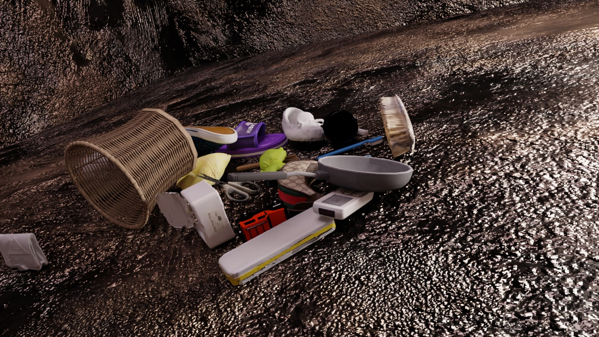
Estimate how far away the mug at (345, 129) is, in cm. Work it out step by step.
Edge pixels: (322, 126), (368, 132)
Real size parallel to the image plane ≈ 12.1 cm
Size in pixels = √((368 − 322)² + (132 − 126)²) = 46 px
Focal length ≈ 430 px
Distance from the camera = focal length × real size ÷ size in pixels = 430 × 12.1 ÷ 46 = 113.1 cm
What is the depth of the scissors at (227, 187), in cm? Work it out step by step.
Edge pixels: (197, 176), (259, 186)
Real size parallel to the image plane ≈ 14.3 cm
Size in pixels = √((259 − 197)² + (186 − 176)²) = 63 px
Distance from the camera = focal length × real size ÷ size in pixels = 430 × 14.3 ÷ 63 = 97.6 cm
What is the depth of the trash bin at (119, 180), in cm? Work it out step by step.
Edge pixels: (67, 150), (166, 191)
Real size parallel to the image plane ≈ 29.5 cm
Size in pixels = √((166 − 67)² + (191 − 150)²) = 107 px
Distance from the camera = focal length × real size ÷ size in pixels = 430 × 29.5 ÷ 107 = 118.6 cm
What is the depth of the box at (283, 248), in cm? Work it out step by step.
Edge pixels: (225, 276), (331, 217)
Real size parallel to the image plane ≈ 20.5 cm
Size in pixels = √((331 − 225)² + (276 − 217)²) = 121 px
Distance from the camera = focal length × real size ÷ size in pixels = 430 × 20.5 ÷ 121 = 72.9 cm
